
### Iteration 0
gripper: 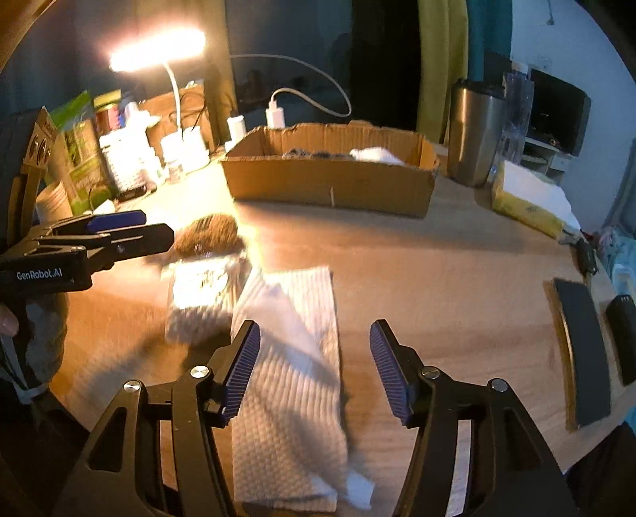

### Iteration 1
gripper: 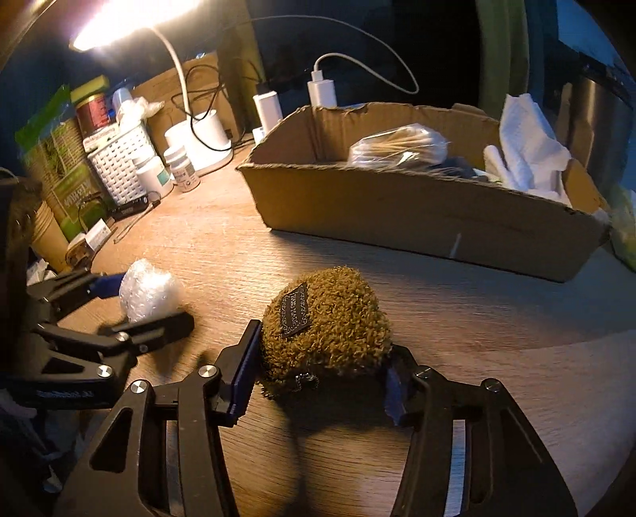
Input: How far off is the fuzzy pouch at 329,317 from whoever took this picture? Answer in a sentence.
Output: As far as I can tell, the fuzzy pouch at 329,317 is 3.6 inches from the camera.
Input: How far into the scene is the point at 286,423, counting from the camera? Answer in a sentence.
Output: The estimated depth of the point at 286,423 from the camera is 4.2 inches.
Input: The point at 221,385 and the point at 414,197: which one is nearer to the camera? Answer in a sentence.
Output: Of the point at 221,385 and the point at 414,197, the lower depth value goes to the point at 221,385.
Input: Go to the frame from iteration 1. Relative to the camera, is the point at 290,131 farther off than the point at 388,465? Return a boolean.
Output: true
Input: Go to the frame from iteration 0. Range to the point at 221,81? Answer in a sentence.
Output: The camera is separated from the point at 221,81 by 17.7 inches.
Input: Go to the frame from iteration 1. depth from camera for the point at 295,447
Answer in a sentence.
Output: The point at 295,447 sits 3.8 inches from the camera.
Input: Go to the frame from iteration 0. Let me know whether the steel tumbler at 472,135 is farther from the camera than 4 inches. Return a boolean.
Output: true
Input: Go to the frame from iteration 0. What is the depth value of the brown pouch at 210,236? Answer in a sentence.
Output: The brown pouch at 210,236 is at a depth of 9.0 inches.
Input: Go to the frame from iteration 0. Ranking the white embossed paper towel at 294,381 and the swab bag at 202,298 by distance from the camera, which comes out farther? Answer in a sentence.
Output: Of the white embossed paper towel at 294,381 and the swab bag at 202,298, the one sitting further away is the swab bag.
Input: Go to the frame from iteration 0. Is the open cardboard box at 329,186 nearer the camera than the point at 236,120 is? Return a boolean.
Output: true
